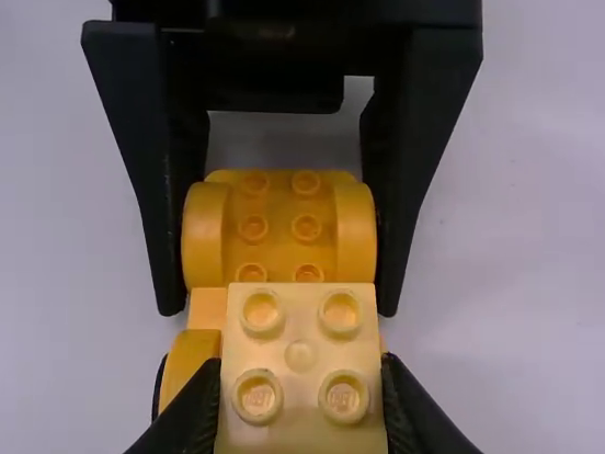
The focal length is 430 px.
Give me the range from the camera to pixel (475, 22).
9.8 centimetres
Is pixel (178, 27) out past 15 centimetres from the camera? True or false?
False
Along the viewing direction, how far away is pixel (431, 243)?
15.4 centimetres
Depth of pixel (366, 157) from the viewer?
14.8 centimetres
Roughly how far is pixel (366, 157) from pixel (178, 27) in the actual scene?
7.2 centimetres
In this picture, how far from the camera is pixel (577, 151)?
17.4 centimetres
